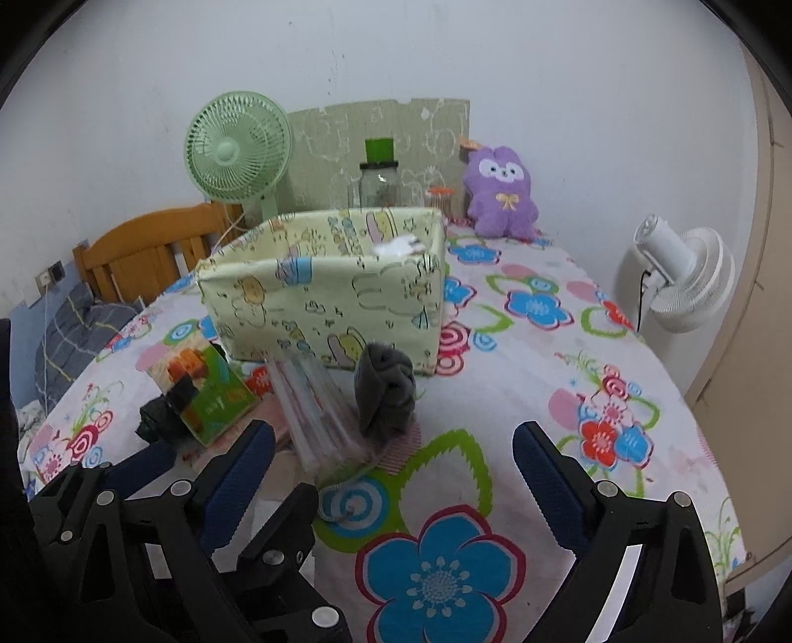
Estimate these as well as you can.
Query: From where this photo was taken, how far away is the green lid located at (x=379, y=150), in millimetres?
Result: The green lid located at (x=379, y=150) sits about 465 mm away.
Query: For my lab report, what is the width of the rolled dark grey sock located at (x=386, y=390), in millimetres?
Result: Looks like 36 mm.
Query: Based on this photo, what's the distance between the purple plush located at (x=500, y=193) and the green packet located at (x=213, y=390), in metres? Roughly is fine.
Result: Best guess: 0.53 m.
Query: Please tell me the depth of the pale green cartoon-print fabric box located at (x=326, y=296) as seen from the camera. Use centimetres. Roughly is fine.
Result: 21 cm or so.
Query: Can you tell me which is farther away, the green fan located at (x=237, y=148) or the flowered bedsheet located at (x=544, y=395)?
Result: The green fan lies farther out.
